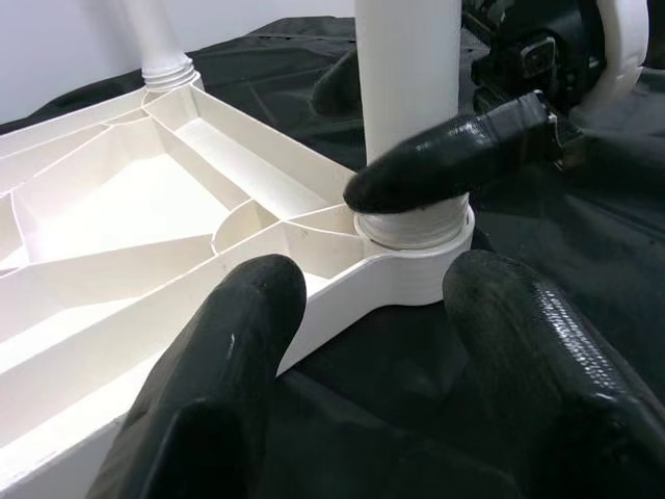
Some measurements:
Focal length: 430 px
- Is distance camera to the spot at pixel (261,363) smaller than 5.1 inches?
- Yep
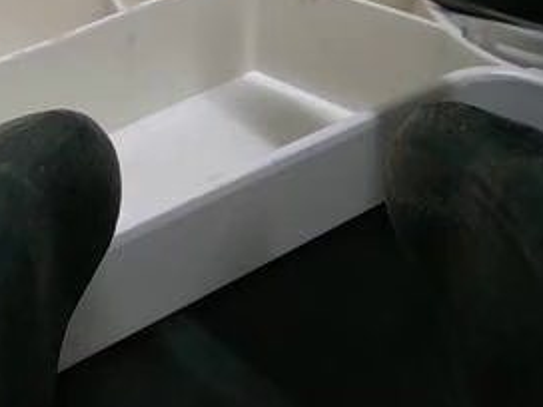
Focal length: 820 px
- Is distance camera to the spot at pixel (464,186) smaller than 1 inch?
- Nope
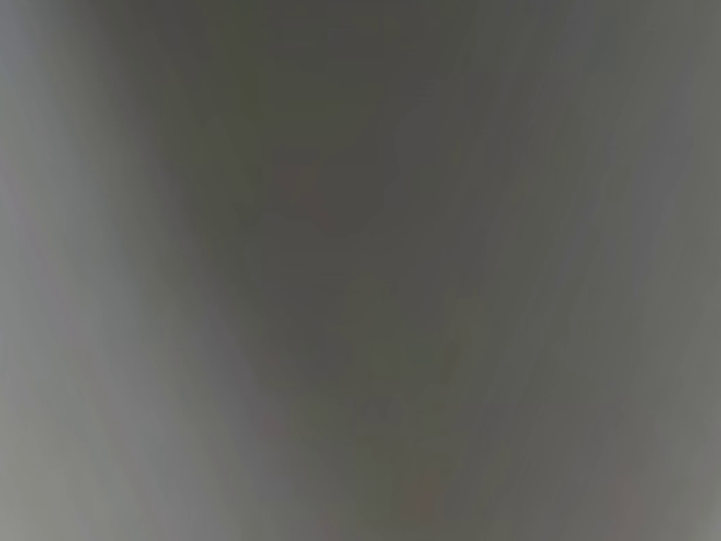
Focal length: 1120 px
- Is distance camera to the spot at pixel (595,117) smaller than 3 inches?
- Yep
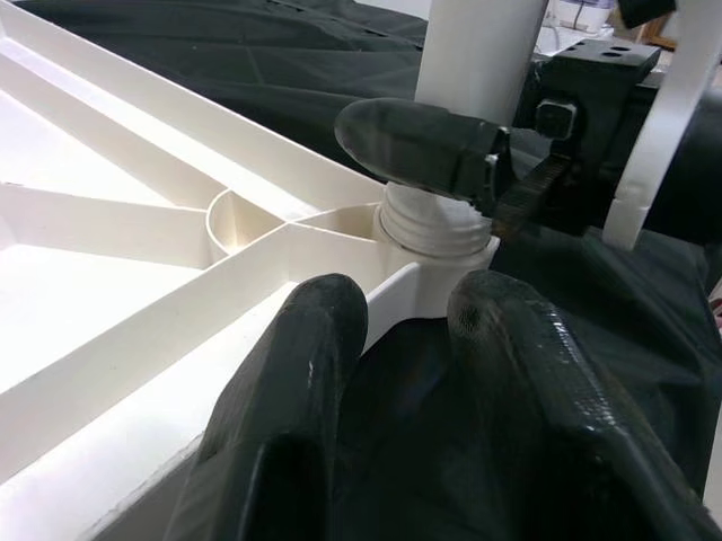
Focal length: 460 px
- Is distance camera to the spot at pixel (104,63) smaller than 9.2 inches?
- Nope
